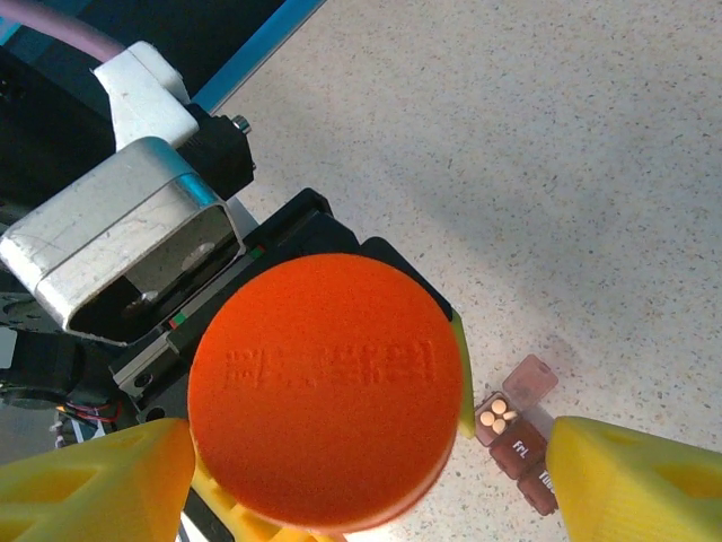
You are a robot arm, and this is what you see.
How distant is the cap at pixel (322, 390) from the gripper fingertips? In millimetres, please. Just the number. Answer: 25
